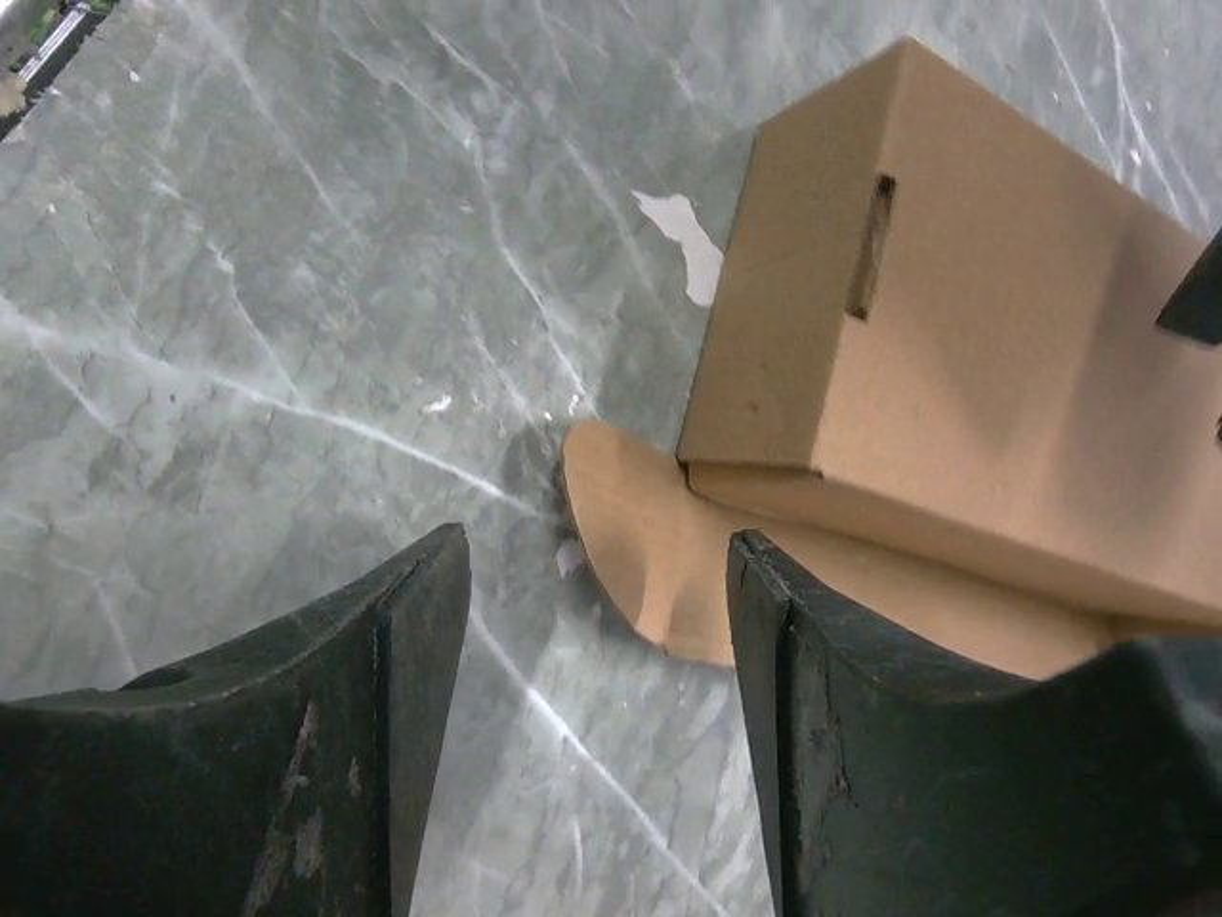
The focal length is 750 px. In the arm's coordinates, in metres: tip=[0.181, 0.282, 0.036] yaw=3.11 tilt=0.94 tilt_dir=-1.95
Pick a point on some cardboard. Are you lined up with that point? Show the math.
Cardboard: at (940, 377)
Where the gripper would land if lowered straight down: (573, 526)
Error right in the picture ≈ 0.064 m
Error up in the picture ≈ 0.032 m
Picture right, in the arm's axes = (cos(yaw), sin(yaw)) = (cos(3.11), sin(3.11)) = (-1.000, 0.032)
Picture up, in the arm's axes = (-sin(yaw), cos(yaw)) = (-0.032, -1.000)
Move = error right × picture right + error up × picture up = 0.064 × (-1.000, 0.032) + 0.032 × (-0.032, -1.000) = (-0.065, -0.030) m
Target = tip + move = (0.181, 0.282) + (-0.065, -0.030) = (0.116, 0.252) m
Length of the move = √((-0.065)² + (-0.030)²) = 0.072 m
Lined up (within 0.02 m)? 0.072 ≥ 0.02, so no
